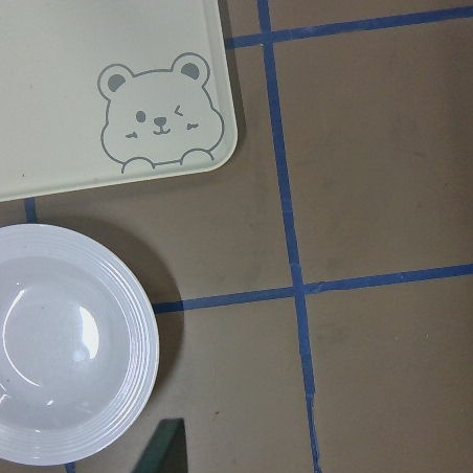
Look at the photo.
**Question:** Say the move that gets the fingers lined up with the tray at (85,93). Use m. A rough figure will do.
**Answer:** Left: 0.21 metres; up: 0.17 metres

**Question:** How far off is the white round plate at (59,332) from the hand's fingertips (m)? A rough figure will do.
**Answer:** Approximately 0.39 metres

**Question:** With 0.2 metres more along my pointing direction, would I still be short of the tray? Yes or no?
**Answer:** Yes

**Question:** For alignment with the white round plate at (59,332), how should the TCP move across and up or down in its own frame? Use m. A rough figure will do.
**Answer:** Left: 0.24 metres; down: 0.05 metres

